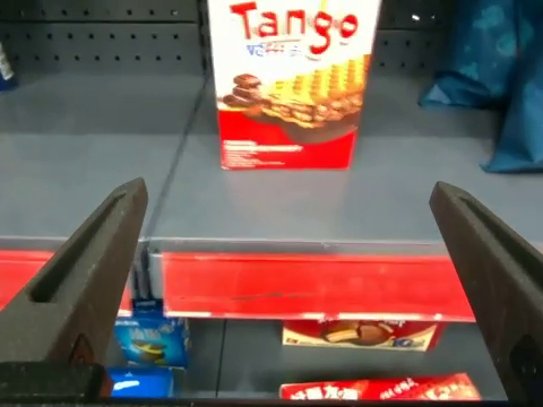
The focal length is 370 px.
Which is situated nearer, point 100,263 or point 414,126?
point 100,263

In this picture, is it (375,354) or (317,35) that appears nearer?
(317,35)

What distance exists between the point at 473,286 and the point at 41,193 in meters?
0.278

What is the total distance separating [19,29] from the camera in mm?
432

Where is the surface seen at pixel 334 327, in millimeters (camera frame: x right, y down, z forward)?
(105, 207, 617)

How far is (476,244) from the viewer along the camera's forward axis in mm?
101

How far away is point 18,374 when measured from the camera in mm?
59

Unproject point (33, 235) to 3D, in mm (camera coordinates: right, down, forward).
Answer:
(-150, 20, 229)

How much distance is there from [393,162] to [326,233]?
4.59 inches

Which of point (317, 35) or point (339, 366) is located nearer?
point (317, 35)

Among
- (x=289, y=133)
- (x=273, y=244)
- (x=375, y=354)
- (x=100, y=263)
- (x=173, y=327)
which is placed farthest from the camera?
(x=375, y=354)

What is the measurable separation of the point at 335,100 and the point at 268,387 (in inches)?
19.40

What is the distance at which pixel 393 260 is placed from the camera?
0.231 metres

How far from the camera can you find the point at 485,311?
0.095 metres

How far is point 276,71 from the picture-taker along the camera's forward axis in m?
0.256

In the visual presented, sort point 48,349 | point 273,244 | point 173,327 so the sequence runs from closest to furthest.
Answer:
point 48,349
point 273,244
point 173,327

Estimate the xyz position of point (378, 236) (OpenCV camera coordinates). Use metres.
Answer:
(0.070, 0.022, 0.242)

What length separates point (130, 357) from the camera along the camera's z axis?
1.910 feet

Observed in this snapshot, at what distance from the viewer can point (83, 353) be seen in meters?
0.077

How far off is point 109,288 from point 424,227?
213mm

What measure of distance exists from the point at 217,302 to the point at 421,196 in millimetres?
169

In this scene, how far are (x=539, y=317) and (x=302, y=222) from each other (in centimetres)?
18.0

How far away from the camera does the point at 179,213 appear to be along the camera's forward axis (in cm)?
25.4
